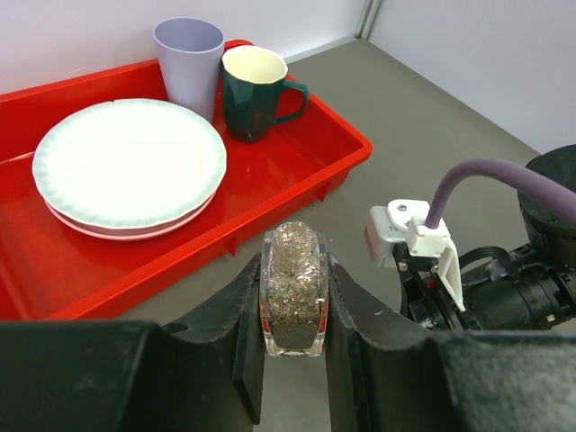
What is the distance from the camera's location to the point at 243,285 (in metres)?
0.108

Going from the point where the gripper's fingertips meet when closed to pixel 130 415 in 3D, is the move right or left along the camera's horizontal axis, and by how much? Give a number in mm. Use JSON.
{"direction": "left", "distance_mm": 17}

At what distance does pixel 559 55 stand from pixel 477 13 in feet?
0.535

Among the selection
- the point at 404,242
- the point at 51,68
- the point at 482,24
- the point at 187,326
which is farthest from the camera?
the point at 482,24

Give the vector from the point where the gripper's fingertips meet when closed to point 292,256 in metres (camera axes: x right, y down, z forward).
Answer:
(-0.001, -0.008, -0.049)

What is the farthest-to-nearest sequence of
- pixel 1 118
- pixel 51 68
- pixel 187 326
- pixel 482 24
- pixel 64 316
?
pixel 482 24 > pixel 51 68 > pixel 1 118 > pixel 64 316 > pixel 187 326

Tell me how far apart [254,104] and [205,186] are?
0.130m

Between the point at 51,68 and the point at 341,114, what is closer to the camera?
the point at 51,68

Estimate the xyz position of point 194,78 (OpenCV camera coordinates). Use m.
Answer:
(-0.123, -0.173, 0.440)

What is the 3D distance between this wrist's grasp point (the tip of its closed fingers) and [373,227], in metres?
0.097

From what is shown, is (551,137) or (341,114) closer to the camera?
(341,114)

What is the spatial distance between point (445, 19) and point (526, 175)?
0.730 m

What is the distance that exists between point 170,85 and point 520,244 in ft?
1.765

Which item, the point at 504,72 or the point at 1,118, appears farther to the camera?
the point at 504,72

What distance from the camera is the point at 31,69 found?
0.418 metres

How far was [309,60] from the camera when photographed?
0.705 m

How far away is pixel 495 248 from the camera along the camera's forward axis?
252 millimetres

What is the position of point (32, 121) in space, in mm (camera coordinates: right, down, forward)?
(-312, -115, 418)

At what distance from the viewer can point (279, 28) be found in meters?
0.654

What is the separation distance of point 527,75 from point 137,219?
70.7 centimetres

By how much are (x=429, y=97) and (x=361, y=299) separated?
0.711 meters

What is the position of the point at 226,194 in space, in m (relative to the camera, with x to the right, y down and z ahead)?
(-0.086, -0.028, 0.459)

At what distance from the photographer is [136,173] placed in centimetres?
41.8

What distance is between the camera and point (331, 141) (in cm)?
48.9

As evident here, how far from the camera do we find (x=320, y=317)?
0.105 meters

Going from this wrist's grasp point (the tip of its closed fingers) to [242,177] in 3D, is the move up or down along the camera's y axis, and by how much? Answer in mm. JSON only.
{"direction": "up", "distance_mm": 72}

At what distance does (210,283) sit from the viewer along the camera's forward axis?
1.274 ft
